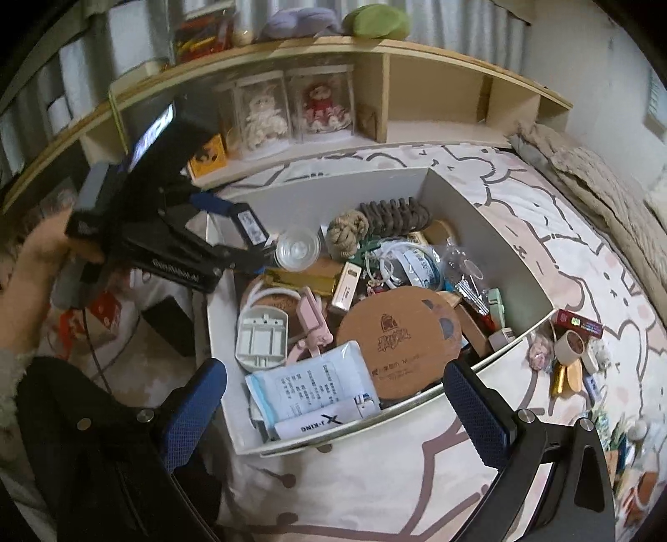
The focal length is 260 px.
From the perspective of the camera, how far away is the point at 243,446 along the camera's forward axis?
136 millimetres

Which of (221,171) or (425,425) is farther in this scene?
(221,171)

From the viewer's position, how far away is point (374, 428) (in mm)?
233

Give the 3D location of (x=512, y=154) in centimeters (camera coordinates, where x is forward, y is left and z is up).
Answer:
(65.6, -61.8, 46.3)

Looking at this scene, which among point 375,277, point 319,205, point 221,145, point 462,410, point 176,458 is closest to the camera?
point 176,458

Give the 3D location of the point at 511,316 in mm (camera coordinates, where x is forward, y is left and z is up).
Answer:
(251, -206, -34)

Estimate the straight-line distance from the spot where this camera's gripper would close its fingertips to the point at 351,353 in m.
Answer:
0.082

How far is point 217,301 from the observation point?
0.215 meters

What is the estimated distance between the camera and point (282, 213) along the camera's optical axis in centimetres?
31.7

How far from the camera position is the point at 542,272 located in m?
0.374

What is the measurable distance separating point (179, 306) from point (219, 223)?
0.197 metres

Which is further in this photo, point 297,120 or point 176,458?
point 297,120

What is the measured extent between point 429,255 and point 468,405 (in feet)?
0.841

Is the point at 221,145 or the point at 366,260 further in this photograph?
the point at 221,145

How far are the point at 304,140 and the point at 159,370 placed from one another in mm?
681

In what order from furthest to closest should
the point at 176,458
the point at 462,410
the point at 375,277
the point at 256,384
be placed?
the point at 375,277, the point at 256,384, the point at 462,410, the point at 176,458

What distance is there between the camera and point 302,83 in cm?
49.6

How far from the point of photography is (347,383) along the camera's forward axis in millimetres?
200

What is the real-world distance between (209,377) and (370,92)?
2.195 ft

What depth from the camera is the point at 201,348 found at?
301 millimetres

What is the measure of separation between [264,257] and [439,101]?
38.44 inches

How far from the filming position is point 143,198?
0.119 meters

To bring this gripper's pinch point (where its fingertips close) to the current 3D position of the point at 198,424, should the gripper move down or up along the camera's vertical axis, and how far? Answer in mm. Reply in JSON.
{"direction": "down", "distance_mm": 18}

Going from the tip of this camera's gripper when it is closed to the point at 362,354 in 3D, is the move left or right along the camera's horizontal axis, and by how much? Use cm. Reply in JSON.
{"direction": "right", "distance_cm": 2.2}

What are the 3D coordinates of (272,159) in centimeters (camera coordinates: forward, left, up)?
(54.0, 14.9, 30.1)

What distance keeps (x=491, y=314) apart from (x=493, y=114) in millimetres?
1081

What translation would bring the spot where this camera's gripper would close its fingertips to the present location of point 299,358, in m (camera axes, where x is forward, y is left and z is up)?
(0.095, 0.034, -0.028)
